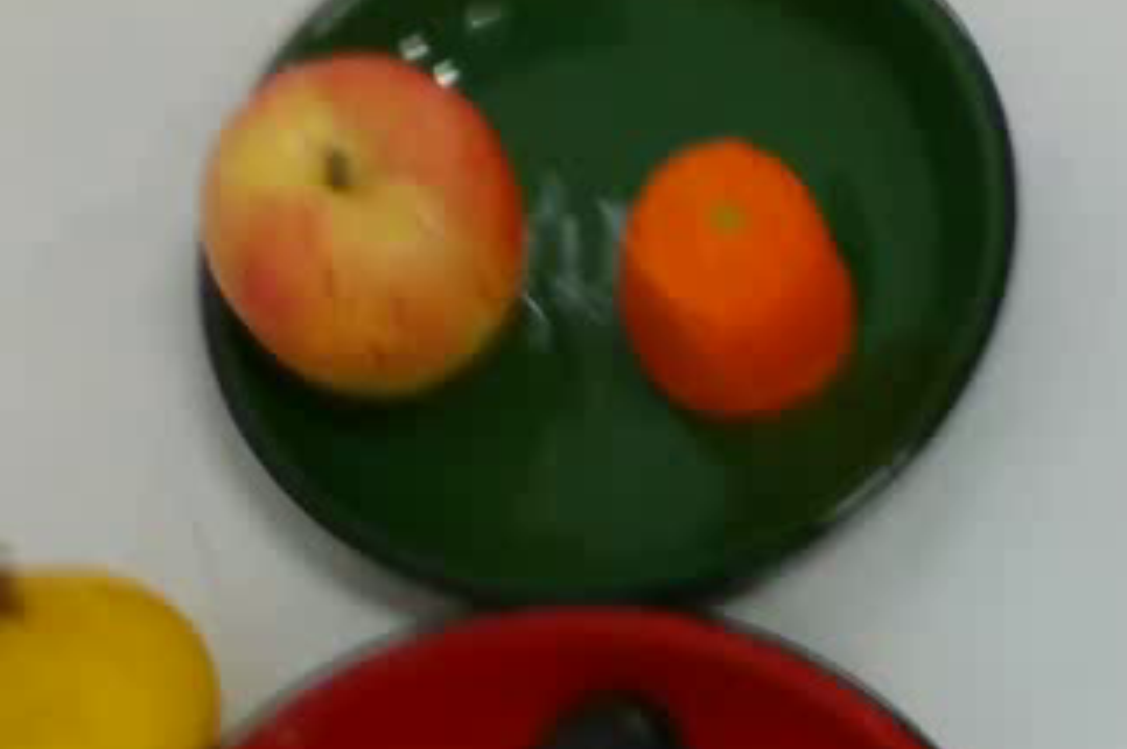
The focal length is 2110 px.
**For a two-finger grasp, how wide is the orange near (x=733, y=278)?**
about 0.057 metres

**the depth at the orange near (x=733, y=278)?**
about 0.531 metres

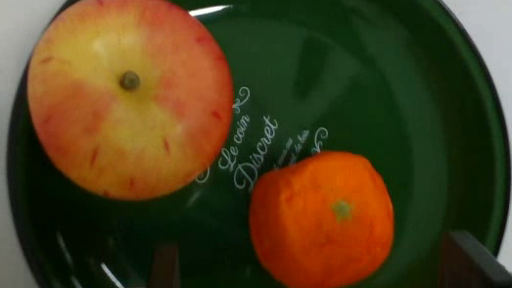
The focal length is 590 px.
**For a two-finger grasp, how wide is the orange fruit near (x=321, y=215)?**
about 0.062 metres

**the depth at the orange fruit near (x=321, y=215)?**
about 0.235 metres

